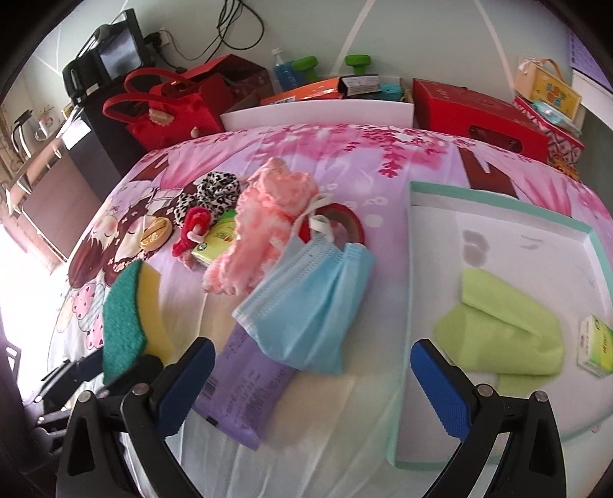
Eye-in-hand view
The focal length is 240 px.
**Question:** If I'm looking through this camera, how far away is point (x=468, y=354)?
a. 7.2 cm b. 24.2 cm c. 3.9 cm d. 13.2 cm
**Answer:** d. 13.2 cm

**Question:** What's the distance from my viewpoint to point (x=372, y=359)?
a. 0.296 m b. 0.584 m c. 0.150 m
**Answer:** c. 0.150 m

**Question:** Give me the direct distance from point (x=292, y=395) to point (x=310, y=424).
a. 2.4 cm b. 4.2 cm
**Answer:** a. 2.4 cm

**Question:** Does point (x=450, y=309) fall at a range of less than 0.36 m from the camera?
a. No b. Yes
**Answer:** b. Yes

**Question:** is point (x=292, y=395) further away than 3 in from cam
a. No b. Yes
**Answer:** b. Yes

